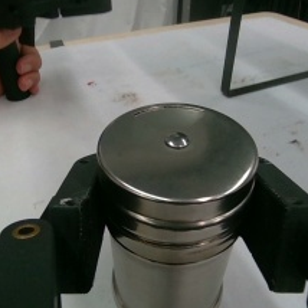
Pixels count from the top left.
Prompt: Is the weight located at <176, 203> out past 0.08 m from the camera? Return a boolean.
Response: False

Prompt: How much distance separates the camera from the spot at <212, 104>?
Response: 0.301 m

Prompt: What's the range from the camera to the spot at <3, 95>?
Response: 0.313 m

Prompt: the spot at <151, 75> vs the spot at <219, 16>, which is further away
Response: The spot at <219, 16>

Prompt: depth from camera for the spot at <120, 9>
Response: 1.569 m

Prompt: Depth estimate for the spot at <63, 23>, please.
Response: 1.539 m

